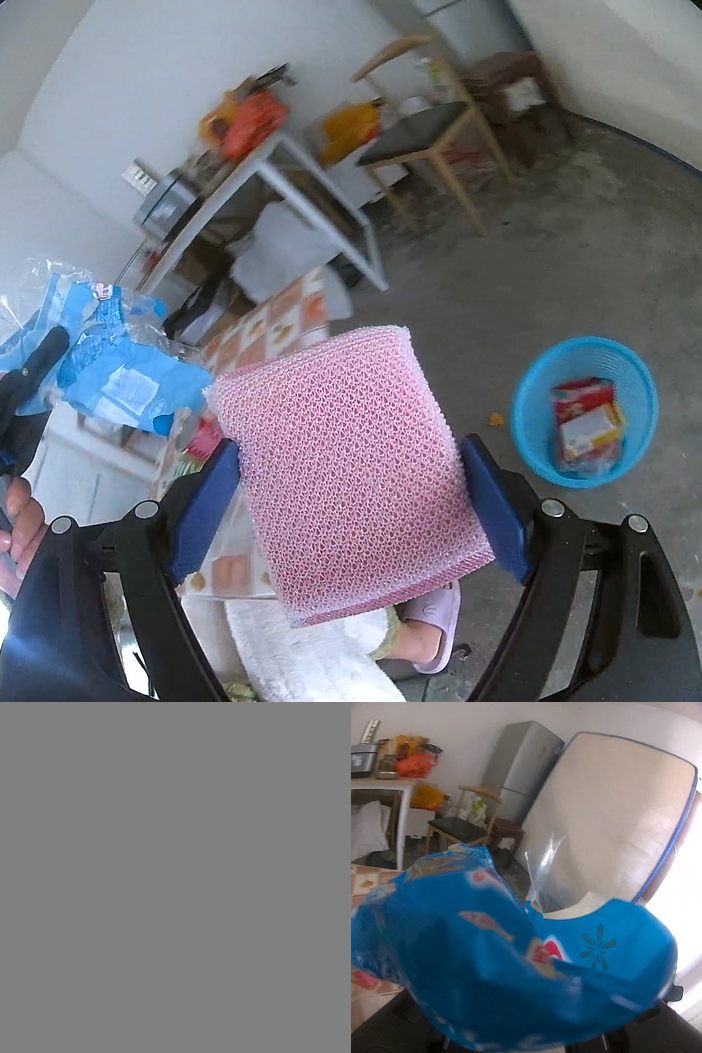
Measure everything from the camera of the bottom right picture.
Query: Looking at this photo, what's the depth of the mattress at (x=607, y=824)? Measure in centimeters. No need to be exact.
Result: 123 cm.
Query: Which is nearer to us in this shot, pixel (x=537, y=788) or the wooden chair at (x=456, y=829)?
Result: The wooden chair at (x=456, y=829).
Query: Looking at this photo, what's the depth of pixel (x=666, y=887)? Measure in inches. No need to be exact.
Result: 67 in.
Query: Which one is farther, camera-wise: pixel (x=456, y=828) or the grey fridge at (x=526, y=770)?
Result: The grey fridge at (x=526, y=770).
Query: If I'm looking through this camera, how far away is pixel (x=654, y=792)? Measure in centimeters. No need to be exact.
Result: 93 cm.
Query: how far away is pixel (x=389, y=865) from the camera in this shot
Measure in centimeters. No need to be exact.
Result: 99 cm.
